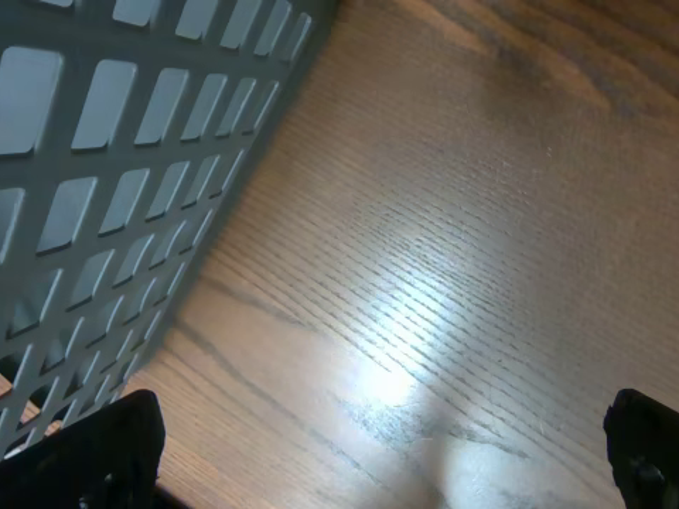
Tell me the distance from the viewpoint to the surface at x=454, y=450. 0.270m
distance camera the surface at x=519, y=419 0.250m
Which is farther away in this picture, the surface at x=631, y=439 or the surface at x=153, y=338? The surface at x=153, y=338
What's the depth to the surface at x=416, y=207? 0.245m
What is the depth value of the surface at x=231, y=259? 0.298m
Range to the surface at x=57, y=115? 0.114m
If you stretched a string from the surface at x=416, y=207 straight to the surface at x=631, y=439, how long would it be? 0.177m
